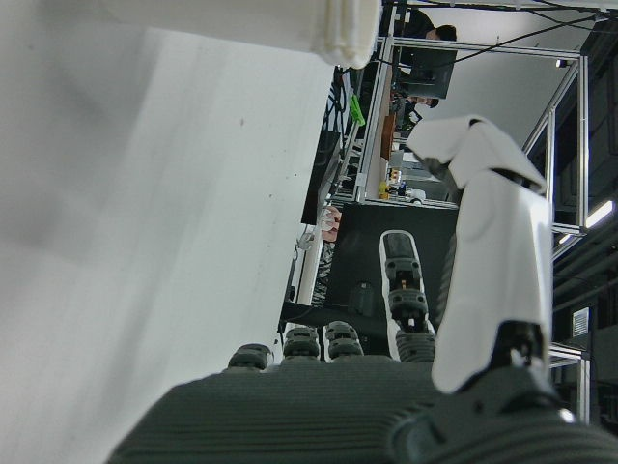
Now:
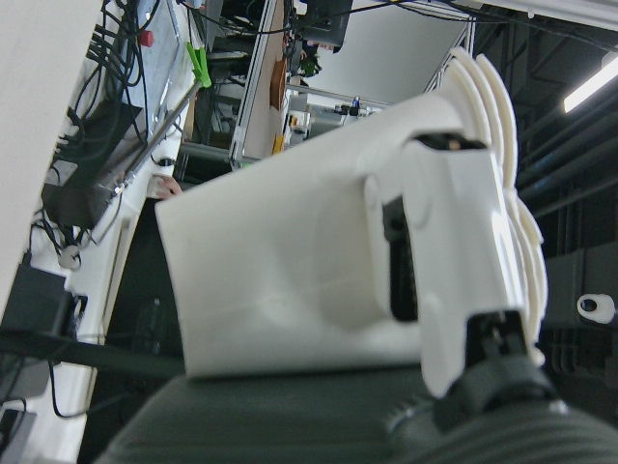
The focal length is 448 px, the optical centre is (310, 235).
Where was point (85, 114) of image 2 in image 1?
hidden
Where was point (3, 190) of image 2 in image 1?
[302, 172]
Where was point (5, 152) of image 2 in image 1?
[305, 144]
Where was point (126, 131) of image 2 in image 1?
[333, 151]
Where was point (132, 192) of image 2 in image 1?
hidden
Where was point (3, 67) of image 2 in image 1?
[311, 83]
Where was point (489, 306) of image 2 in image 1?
moved
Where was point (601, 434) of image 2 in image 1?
on the gripper
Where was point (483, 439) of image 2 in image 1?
on the gripper
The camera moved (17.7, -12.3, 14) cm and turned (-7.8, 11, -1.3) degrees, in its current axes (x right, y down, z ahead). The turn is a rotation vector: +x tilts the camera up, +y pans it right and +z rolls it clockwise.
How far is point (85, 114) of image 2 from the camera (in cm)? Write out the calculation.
In image 1: hidden, so can't triangulate
Depth ≈ 63.3 cm
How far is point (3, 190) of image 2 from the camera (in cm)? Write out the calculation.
In image 1: (302, 172)
Lens distortion: small
With the camera's turn undone = (302, 172) rotated by (7.8, -11, 1.3) degrees = (215, 105)
Disparity in x = 215 - 3 = 212 px
Pixels from centre = 215 - 310 = -95 px
Depth = (focal length × move right - pixels from centre × move ahead) / disparity = (448 × 17.7 - (-95) × 14) / 212 = (7929.6 - (-1330)) / 212 = 9259.6 / 212 = 43.7 cm
